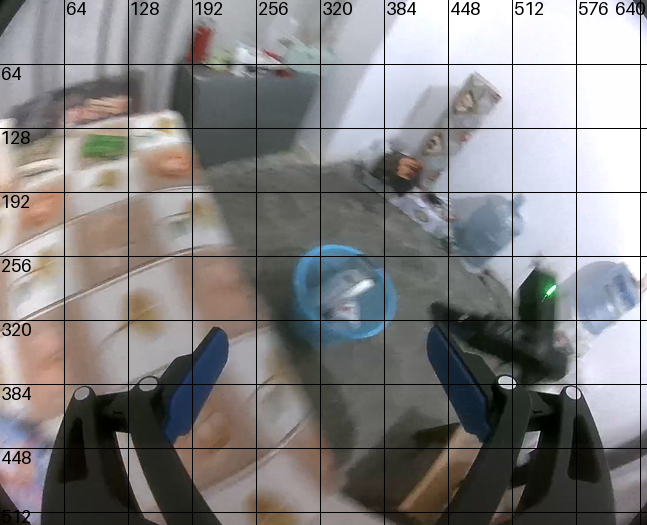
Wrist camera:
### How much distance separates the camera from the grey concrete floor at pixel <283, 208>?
Around 1008 millimetres

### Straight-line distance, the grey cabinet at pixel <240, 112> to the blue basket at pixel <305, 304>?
Around 755 millimetres

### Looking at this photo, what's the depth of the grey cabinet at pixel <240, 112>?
Around 847 millimetres

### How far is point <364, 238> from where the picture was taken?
Around 1085 millimetres

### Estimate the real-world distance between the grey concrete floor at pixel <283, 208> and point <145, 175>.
Around 760 millimetres

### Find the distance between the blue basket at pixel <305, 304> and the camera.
Around 576 millimetres

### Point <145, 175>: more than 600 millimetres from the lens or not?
No

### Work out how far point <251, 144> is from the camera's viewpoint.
Around 1031 millimetres

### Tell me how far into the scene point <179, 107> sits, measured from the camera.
Around 758 millimetres

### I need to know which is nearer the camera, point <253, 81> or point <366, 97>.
Point <253, 81>

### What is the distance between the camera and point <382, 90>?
Around 1087 millimetres

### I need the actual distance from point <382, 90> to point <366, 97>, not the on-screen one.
Around 112 millimetres

